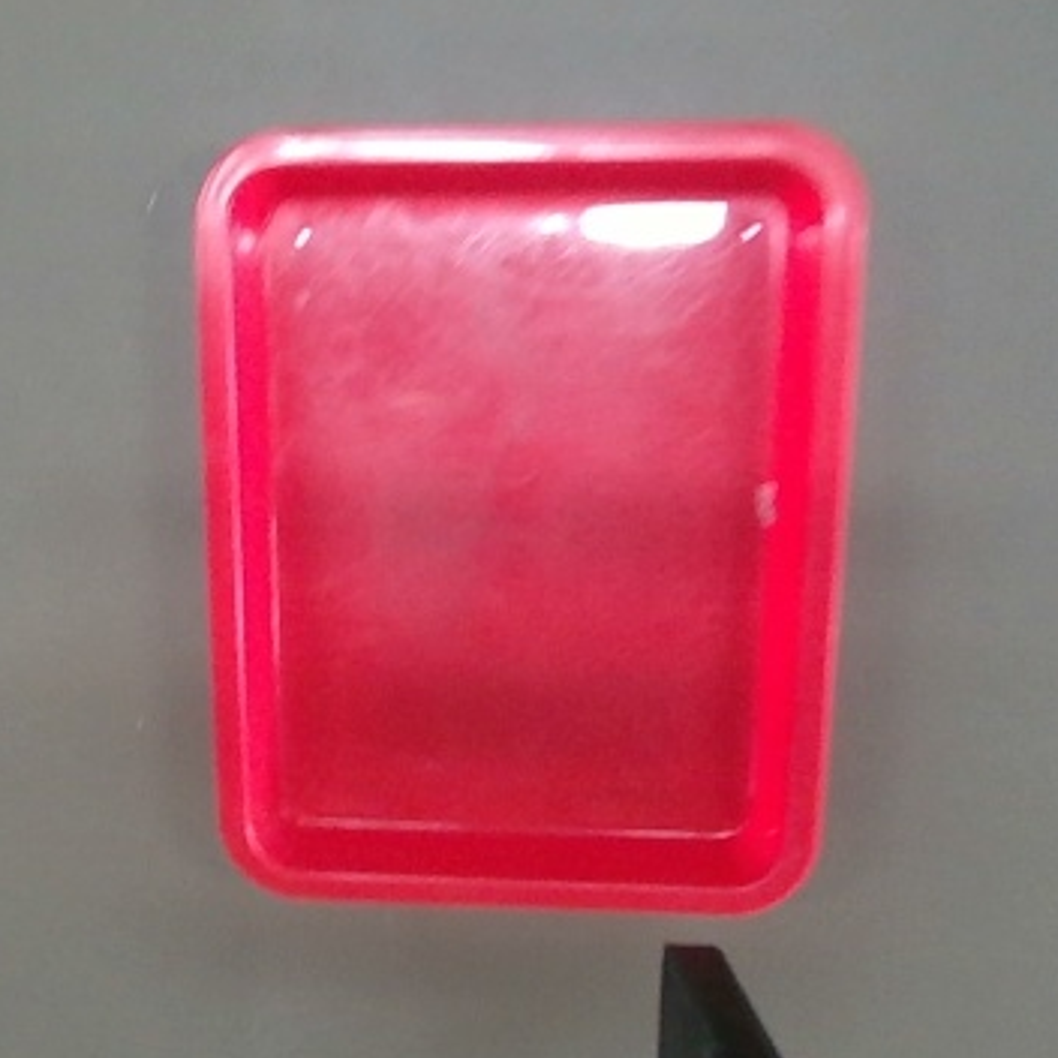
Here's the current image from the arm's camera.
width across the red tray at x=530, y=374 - 26.7 cm
